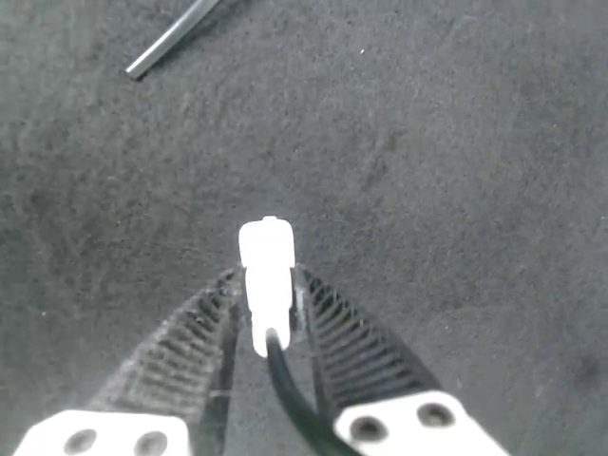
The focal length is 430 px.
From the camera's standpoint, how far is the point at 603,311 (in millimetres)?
172

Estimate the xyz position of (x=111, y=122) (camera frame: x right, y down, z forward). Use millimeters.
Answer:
(-60, -32, 140)

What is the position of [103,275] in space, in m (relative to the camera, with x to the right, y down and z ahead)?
(-0.067, 0.018, 0.149)

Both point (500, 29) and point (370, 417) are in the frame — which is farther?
point (500, 29)

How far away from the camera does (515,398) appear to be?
0.175 metres

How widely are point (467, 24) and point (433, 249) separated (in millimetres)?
78

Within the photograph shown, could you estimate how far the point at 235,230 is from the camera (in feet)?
0.493

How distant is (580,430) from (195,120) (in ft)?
0.655

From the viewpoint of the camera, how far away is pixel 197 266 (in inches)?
5.97

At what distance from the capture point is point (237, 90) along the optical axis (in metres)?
0.142

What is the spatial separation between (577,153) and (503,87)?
0.038m

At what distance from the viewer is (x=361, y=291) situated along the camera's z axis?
0.159 m

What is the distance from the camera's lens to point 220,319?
0.345 ft

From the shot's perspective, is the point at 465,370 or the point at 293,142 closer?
the point at 293,142

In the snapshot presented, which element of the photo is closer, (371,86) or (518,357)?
(371,86)

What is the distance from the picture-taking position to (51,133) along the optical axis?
0.455 ft

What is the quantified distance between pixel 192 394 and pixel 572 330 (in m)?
0.157
